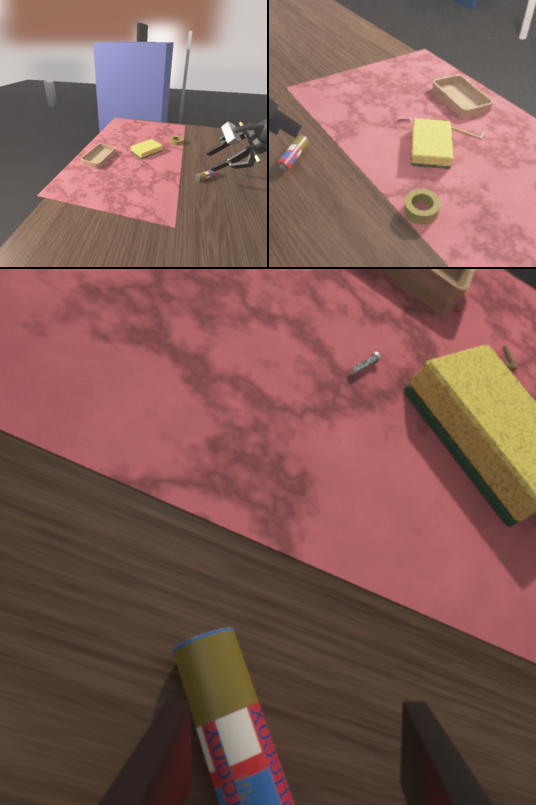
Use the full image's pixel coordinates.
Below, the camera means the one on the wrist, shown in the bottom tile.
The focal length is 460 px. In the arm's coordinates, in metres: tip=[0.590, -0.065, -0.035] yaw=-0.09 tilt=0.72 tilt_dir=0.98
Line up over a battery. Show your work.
Battery: at (230, 721)
Going straight down, the gripper lands at: (246, 750)
Error right in the image ≈ -0.006 m
Error up in the image ≈ 0.008 m
Image right, in the arm's axes = (cos(yaw), sin(yaw)) = (cos(-0.09), sin(-0.09)) = (0.996, -0.090)
Image up, in the arm's axes = (-sin(yaw), cos(yaw)) = (0.090, 0.996)
Move = error right * image right + error up * image up = -0.006 * (0.996, -0.090) + 0.008 * (0.090, 0.996) = (-0.005, 0.009) m
Goal = tip + move = (0.590, -0.065) + (-0.005, 0.009) = (0.585, -0.056) m
Distance to move = sqrt((-0.005)^2 + 0.009^2) = 0.010 m
Already lined up (within 0.02 m)? 0.010 < 0.02, so yes
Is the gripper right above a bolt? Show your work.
Bolt: at (365, 363)
Going straight down, the gripper lands at: (246, 750)
Error right in the image ≈ 0.066 m
Error up in the image ≈ 0.207 m
Image right, in the arm's axes = (cos(yaw), sin(yaw)) = (cos(-0.09), sin(-0.09)) = (0.996, -0.090)
Image up, in the arm's axes = (-sin(yaw), cos(yaw)) = (0.090, 0.996)
Move = error right * image right + error up * image up = 0.066 * (0.996, -0.090) + 0.207 * (0.090, 0.996) = (0.084, 0.200) m
Goal = tip + move = (0.590, -0.065) + (0.084, 0.200) = (0.674, 0.135) m
Distance to move = sqrt(0.084^2 + 0.200^2) = 0.217 m
Lined up (within 0.02 m)? 0.217 >= 0.02, so no
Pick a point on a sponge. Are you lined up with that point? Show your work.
Sponge: at (496, 432)
Going straight down, the gripper lands at: (246, 750)
Error right in the image ≈ 0.132 m
Error up in the image ≈ 0.161 m
Image right, in the arm's axes = (cos(yaw), sin(yaw)) = (cos(-0.09), sin(-0.09)) = (0.996, -0.090)
Image up, in the arm's axes = (-sin(yaw), cos(yaw)) = (0.090, 0.996)
Move = error right * image right + error up * image up = 0.132 * (0.996, -0.090) + 0.161 * (0.090, 0.996) = (0.146, 0.148) m
Goal = tip + move = (0.590, -0.065) + (0.146, 0.148) = (0.736, 0.083) m
Distance to move = sqrt(0.146^2 + 0.148^2) = 0.208 m
Lined up (within 0.02 m)? 0.208 >= 0.02, so no
